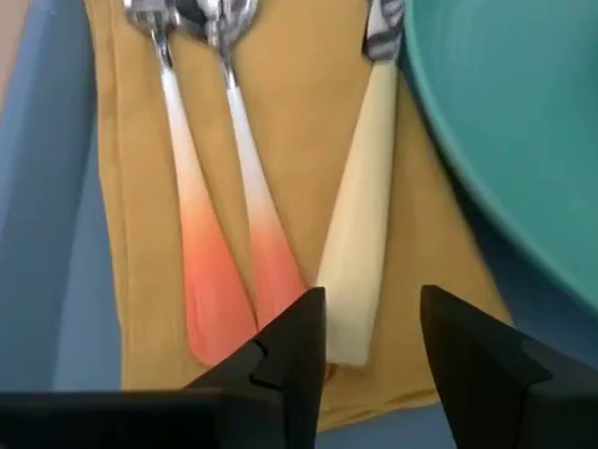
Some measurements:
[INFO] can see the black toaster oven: no
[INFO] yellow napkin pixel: x=292, y=149
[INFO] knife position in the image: x=354, y=270
